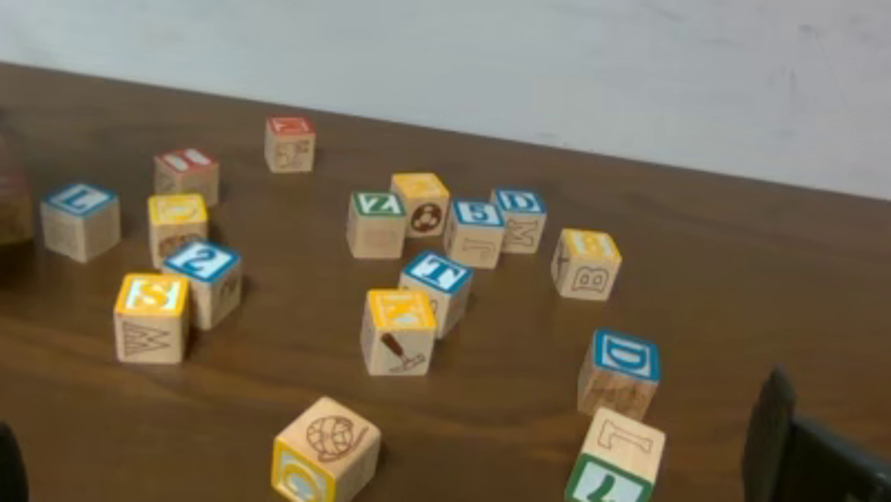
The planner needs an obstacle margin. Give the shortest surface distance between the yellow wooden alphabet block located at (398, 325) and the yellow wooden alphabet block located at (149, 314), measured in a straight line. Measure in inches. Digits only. 3.2
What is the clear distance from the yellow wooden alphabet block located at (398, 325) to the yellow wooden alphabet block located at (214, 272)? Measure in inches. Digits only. 2.6
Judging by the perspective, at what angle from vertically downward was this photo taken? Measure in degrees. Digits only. 58
